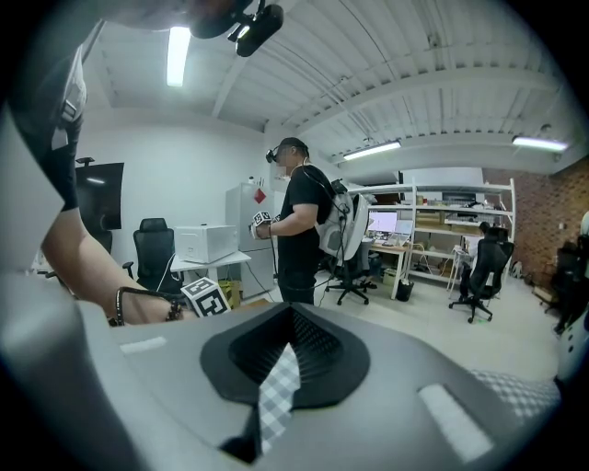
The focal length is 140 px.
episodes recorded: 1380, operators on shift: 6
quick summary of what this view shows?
A fisheye view of a workshop-like office with a person in a black T-shirt wearing a headset and backpack, office chairs, desks and shelving, and part of another person's arm close to the camera.

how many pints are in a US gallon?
There are 8 US pints in a US gallon.

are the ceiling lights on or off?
The ceiling lights are on.

Estimate the distance from the camera to the standing person at (299, 216).
About 24.7 inches

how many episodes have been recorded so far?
1380 episodes have been recorded so far.

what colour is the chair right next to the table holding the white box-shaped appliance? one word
Black

